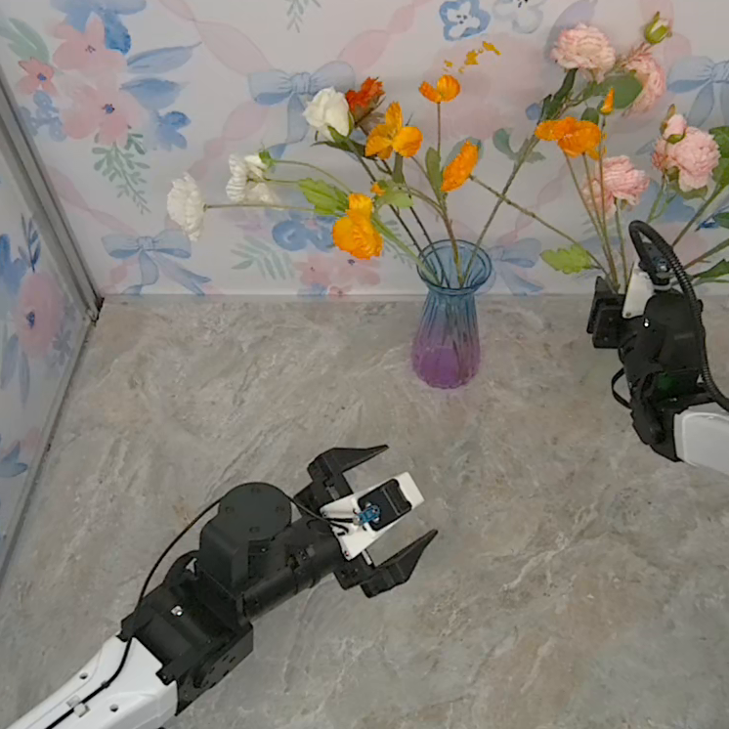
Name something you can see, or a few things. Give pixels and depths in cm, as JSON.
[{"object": "white rose flower stem", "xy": [328, 110], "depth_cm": 83.8}, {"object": "pink carnation flower spray", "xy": [639, 85], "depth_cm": 91.0}, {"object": "blue purple glass vase", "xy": [446, 355], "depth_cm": 108.3}, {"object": "orange-red gerbera flower stem", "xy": [363, 105], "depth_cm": 88.3}, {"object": "white lisianthus flower stem", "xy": [255, 178], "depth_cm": 81.3}]
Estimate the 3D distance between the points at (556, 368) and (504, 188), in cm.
32.3
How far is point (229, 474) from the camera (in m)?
1.026
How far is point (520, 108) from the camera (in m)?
1.009
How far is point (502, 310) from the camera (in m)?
1.224
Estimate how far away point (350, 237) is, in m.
0.777
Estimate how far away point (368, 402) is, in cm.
110.6
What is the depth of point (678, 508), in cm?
99.8
